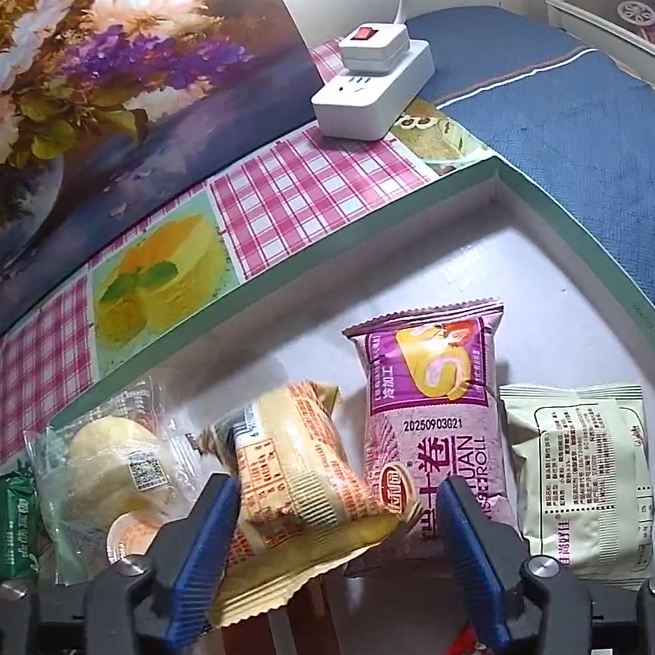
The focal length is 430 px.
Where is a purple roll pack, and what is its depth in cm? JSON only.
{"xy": [431, 422], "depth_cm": 13.7}
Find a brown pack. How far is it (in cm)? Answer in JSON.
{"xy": [298, 646], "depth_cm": 13.0}
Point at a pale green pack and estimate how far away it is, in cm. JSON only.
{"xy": [584, 485], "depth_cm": 12.9}
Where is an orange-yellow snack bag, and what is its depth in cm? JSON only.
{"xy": [298, 492], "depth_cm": 11.6}
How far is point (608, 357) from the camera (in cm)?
16.0
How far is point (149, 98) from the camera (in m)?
0.241
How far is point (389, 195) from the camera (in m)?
0.234
